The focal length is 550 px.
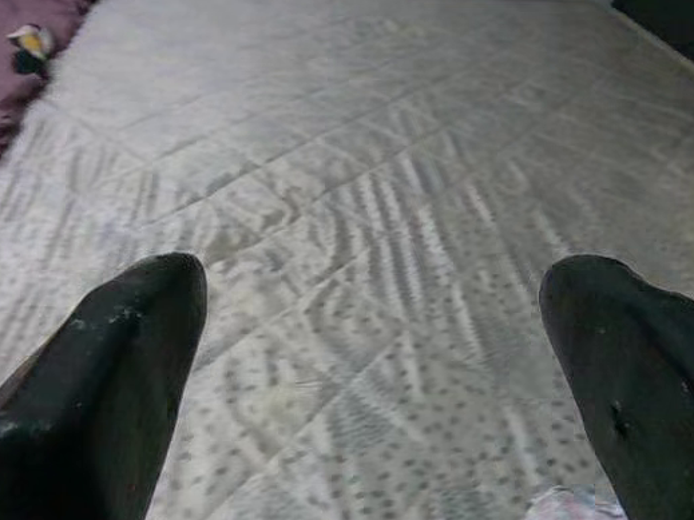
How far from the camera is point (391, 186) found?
682 millimetres

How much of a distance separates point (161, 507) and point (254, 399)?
0.104 m

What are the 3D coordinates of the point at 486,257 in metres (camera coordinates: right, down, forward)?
(0.154, -0.002, 0.602)

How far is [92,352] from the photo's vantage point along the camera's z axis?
63 millimetres

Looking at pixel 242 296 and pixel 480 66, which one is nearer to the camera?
pixel 242 296

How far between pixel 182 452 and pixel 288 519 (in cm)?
9.3

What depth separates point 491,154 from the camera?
0.771 metres

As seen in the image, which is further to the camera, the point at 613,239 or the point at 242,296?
the point at 613,239

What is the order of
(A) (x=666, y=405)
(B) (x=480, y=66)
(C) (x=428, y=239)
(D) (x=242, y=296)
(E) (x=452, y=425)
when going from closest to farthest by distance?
(A) (x=666, y=405) → (E) (x=452, y=425) → (D) (x=242, y=296) → (C) (x=428, y=239) → (B) (x=480, y=66)

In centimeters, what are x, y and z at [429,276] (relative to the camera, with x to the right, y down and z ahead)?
(8.6, 1.7, 57.0)

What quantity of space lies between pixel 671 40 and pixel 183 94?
105.4 cm

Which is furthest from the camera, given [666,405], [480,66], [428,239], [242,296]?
[480,66]

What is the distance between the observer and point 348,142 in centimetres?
74.9

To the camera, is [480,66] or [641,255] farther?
[480,66]

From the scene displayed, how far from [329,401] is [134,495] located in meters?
0.384

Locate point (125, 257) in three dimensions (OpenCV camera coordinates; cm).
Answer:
(-22.3, -0.2, 54.1)

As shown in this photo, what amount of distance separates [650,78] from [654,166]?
14.17 inches

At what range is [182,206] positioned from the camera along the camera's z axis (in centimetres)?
60.7

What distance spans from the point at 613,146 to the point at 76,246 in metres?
0.762

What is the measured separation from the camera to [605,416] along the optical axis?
8.1cm

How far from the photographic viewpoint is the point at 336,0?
1175mm

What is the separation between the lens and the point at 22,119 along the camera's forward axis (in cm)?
70.3

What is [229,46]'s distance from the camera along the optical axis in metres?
0.934
